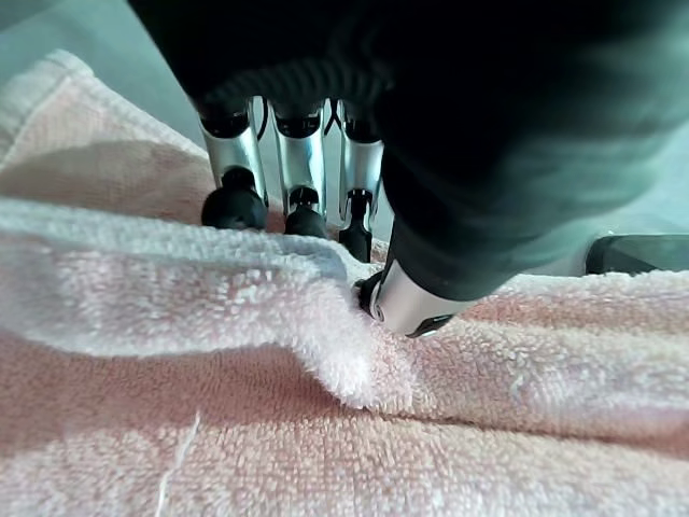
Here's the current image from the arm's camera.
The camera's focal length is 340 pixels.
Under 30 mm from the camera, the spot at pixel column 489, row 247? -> No
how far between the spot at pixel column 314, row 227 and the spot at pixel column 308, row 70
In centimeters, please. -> Roughly 8.1 cm
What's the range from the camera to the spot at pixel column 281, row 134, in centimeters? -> Roughly 13.5 cm
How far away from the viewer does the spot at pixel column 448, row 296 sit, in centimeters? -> Roughly 8.3 cm
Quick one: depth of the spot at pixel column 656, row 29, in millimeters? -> Roughly 36 mm
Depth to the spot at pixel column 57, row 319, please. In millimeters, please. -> Roughly 119 mm
